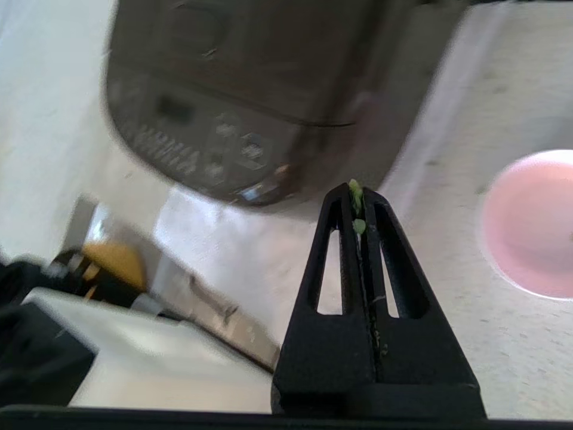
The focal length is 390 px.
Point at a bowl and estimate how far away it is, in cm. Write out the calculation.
Pixel: (566, 224)
Edge pixels: (568, 150), (568, 300)
Apparent size = 300 - 150 = 150 px
Physical size ~ 12.6 cm
Depth = focal length * physical size / apparent size = 390 * 12.6 / 150 = 32.8 cm
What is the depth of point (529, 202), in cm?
34.9
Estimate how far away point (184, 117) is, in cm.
28.7
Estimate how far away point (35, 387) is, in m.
0.230
